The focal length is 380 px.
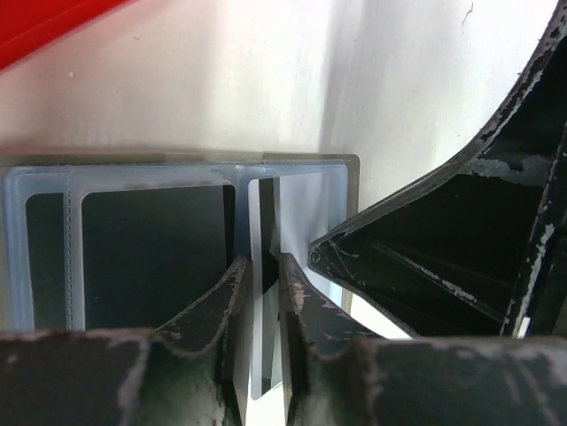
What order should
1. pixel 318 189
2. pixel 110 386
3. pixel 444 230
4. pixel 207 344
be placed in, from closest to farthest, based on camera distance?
1. pixel 110 386
2. pixel 207 344
3. pixel 444 230
4. pixel 318 189

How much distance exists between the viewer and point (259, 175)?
14.9 centimetres

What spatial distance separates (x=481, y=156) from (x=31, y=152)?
0.393 ft

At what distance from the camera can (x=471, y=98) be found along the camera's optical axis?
255 millimetres

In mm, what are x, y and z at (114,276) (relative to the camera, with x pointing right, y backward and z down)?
(-50, -112, 19)

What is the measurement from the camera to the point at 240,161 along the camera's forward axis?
5.74 inches

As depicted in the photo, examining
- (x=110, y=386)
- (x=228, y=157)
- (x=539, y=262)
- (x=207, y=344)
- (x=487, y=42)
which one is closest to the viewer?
(x=110, y=386)

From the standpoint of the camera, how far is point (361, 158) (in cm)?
19.2

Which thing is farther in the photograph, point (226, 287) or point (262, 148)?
point (262, 148)

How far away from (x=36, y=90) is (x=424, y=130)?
19.4 centimetres

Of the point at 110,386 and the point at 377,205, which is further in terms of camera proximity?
the point at 377,205

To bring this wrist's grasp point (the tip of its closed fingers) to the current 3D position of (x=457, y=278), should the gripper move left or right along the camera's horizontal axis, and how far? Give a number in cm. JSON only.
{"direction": "right", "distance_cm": 6.0}

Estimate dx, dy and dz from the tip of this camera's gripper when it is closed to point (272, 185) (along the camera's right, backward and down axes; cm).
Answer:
(0.3, 0.0, -3.0)

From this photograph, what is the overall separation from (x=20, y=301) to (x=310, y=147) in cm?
11.9

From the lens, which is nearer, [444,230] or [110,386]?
[110,386]

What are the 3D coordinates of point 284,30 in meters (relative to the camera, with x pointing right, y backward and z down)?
(0.000, -0.150, -0.071)

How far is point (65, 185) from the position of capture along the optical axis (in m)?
0.103

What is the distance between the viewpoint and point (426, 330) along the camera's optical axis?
0.400 feet

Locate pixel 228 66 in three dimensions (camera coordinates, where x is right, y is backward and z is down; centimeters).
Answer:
(-2.0, -13.6, -5.3)

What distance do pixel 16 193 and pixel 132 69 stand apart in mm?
49

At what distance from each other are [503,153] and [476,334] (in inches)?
2.18

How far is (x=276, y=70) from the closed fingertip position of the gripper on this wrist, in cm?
7.5

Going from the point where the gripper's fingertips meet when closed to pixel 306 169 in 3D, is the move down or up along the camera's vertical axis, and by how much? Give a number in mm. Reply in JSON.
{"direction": "up", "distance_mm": 38}

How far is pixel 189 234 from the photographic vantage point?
0.420ft

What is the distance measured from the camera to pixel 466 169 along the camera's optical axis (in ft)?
0.344

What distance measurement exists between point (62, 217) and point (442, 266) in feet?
0.367

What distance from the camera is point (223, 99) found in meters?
0.137
